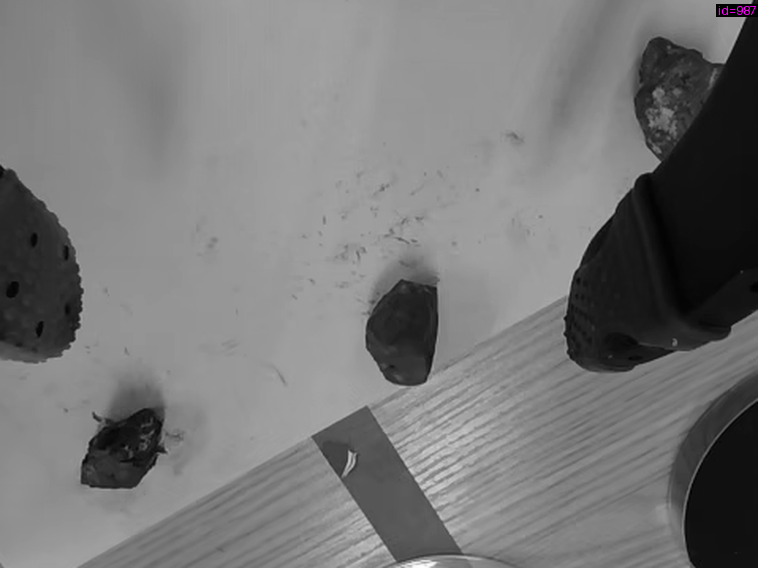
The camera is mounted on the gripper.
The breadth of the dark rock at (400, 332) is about 1.8 cm.
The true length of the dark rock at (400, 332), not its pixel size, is 2.8 cm.
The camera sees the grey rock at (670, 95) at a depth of 14.3 cm.
